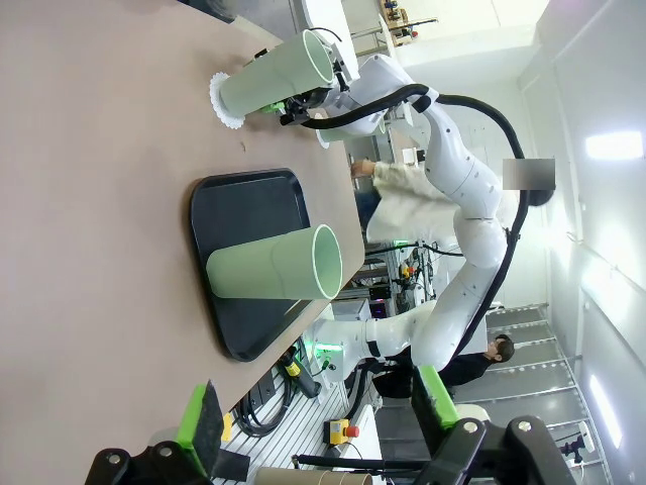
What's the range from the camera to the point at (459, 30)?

3.48 m or so.

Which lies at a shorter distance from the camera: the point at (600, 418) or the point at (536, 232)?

The point at (600, 418) is closest.

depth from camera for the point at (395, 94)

I'd say 0.61 m.

